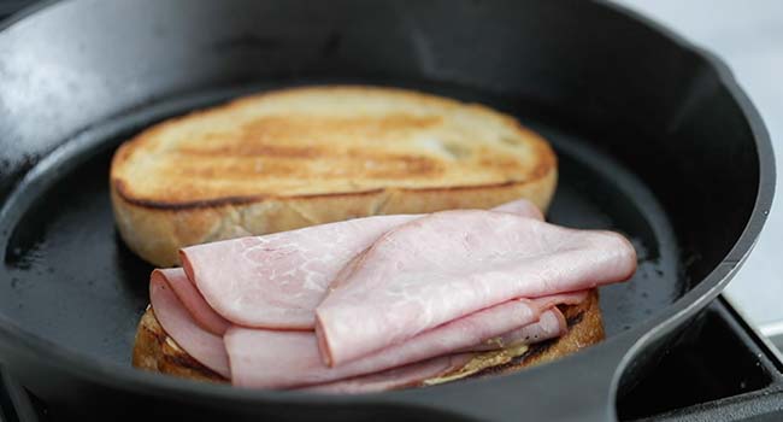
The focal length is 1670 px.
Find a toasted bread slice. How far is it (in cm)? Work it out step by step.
Position in the image: (480, 365)
Edges: (133, 358), (602, 336)
Size in the image = √((602 - 133)² + (358 - 336)²) = 470 px
Real size ≈ 13.8 cm
Distance from the camera = focal length · real size / size in the image = 1670 · 13.8 / 470 = 49.0 cm
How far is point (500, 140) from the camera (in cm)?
62.4
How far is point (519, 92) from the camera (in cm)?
69.1
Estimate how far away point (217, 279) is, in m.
0.485
